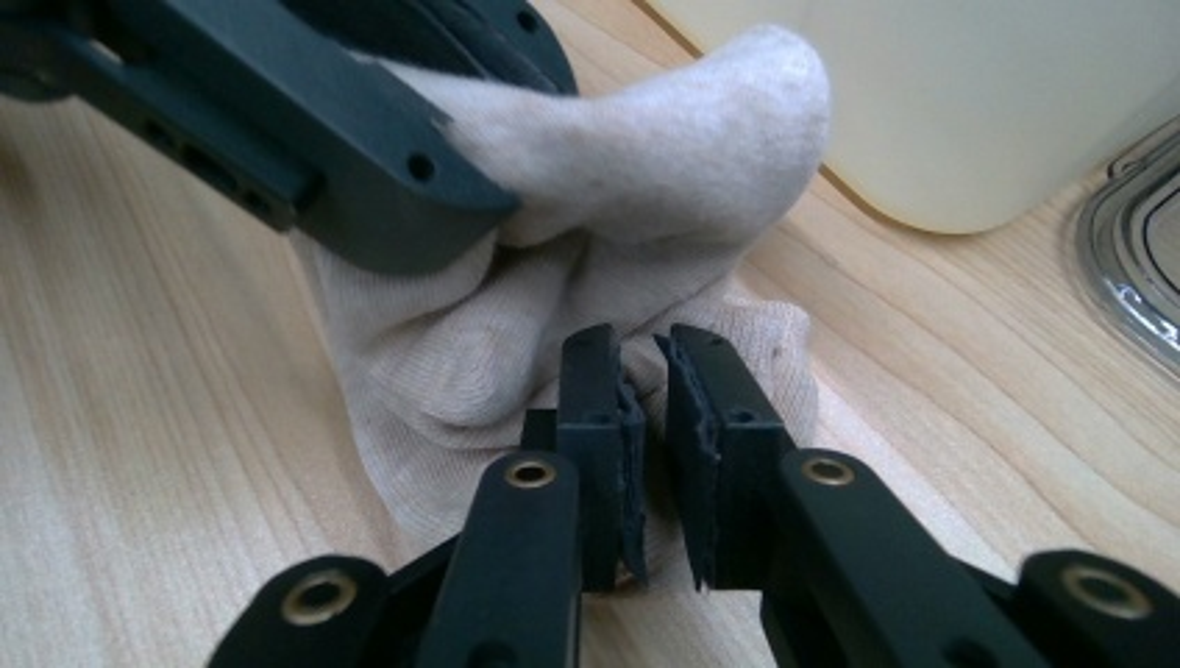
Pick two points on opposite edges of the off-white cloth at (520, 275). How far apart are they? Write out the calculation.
True size ~ 7.2 cm
Edges: (326, 330), (795, 198)
Apparent size = sqrt((795 - 326)**2 + (330 - 198)**2) = 487 px
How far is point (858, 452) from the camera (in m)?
0.12
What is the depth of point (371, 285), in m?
0.08
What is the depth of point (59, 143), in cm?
14.3
